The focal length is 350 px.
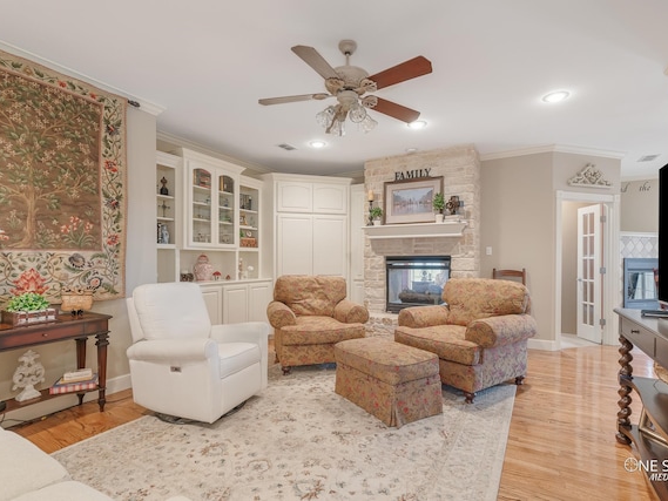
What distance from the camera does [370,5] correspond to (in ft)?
6.36

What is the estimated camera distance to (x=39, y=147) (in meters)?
2.57

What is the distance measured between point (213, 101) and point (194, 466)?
2.86m

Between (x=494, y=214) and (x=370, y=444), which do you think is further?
(x=494, y=214)

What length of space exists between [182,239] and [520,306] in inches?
141

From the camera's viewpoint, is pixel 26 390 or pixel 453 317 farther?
pixel 453 317

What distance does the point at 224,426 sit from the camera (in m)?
2.40

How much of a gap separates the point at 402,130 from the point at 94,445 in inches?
149

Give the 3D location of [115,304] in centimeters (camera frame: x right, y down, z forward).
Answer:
(-189, 47, 309)

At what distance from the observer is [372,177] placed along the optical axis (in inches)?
201

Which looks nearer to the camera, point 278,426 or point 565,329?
point 278,426

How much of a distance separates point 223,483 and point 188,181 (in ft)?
10.5

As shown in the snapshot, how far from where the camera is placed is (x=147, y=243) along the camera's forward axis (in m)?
3.34

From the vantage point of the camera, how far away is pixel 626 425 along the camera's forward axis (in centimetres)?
214

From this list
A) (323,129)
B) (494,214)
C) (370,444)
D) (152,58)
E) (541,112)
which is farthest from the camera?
(494,214)

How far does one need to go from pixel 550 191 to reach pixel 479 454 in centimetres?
353

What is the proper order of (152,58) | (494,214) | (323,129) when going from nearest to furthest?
(152,58) < (323,129) < (494,214)

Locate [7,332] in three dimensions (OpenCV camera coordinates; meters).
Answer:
(-1.95, 0.49, 2.15)

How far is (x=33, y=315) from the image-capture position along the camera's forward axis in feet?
7.61

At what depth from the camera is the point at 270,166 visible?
5.52 meters

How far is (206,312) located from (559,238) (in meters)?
4.21

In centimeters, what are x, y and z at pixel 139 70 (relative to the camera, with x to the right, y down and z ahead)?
(-149, -138, 273)

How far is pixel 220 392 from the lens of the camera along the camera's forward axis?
239cm
